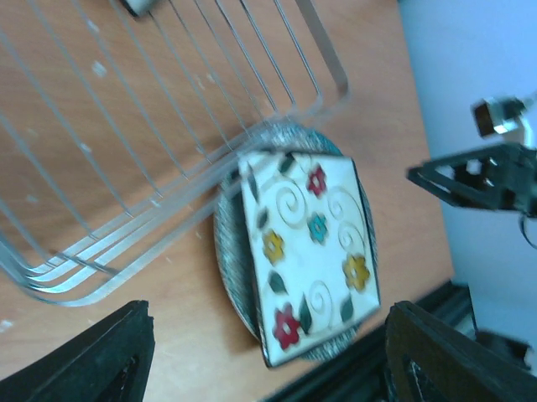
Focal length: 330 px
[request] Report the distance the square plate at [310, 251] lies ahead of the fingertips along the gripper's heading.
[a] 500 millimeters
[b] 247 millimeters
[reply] b
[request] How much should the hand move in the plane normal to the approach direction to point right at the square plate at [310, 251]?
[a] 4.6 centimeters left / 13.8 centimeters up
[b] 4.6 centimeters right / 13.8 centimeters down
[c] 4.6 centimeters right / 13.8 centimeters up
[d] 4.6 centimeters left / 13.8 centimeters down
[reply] b
